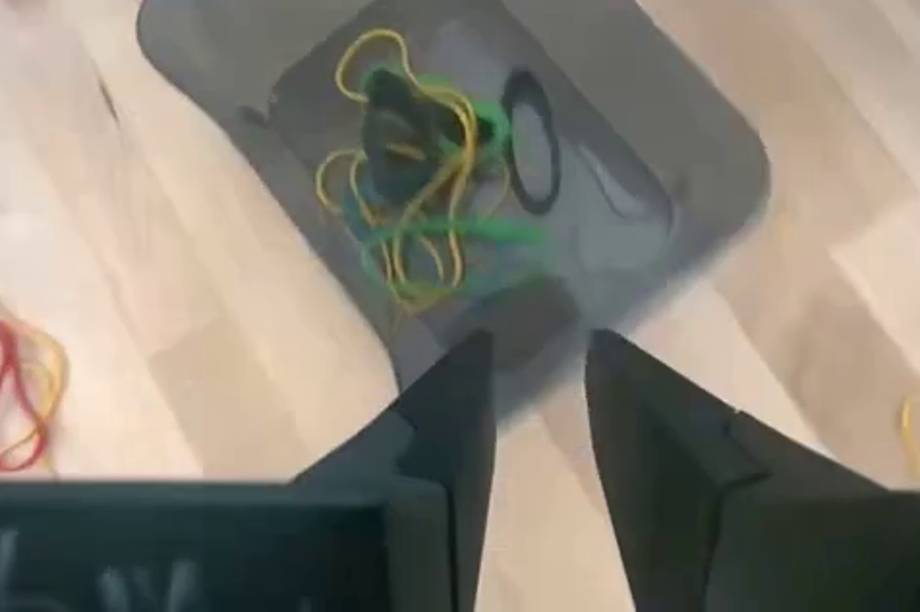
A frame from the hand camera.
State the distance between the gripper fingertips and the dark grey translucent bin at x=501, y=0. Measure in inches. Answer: 8.8
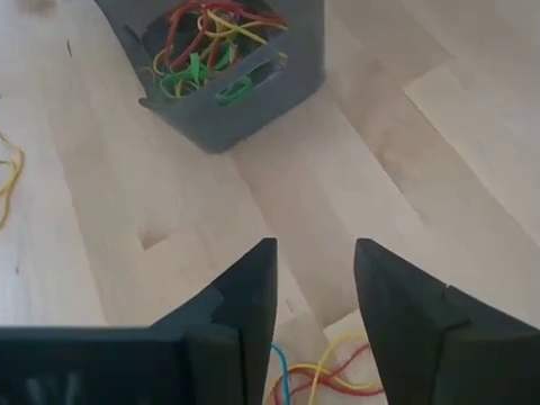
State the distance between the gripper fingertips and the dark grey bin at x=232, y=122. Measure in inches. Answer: 7.1
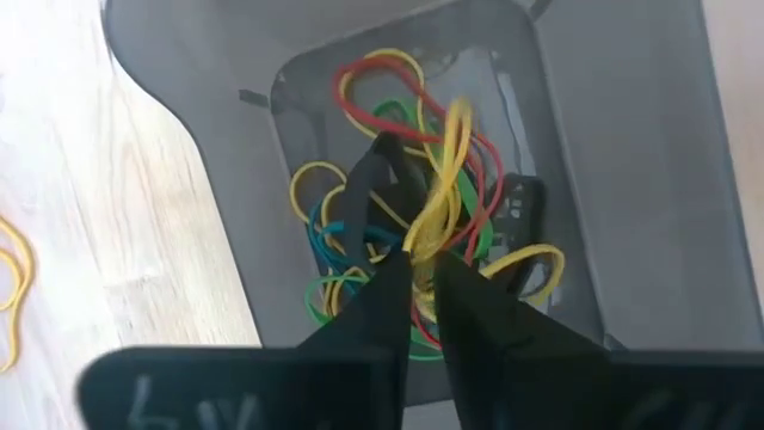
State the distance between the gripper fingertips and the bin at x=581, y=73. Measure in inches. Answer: 4.6
